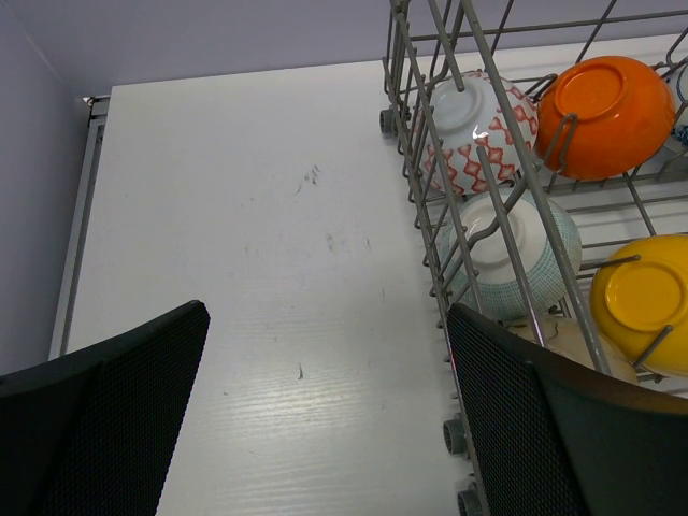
Input: Is it point (x=125, y=63) or point (x=33, y=468) that's farther from the camera? Tell me briefly.
Output: Looks like point (x=125, y=63).
Input: What's the depth of point (x=410, y=332) in this frame, in mm? Tell me briefly.
Output: Around 393 mm.
Input: How far is point (x=235, y=105) located from point (x=33, y=468), in mm? Tell me briefly.
Output: Approximately 506 mm.
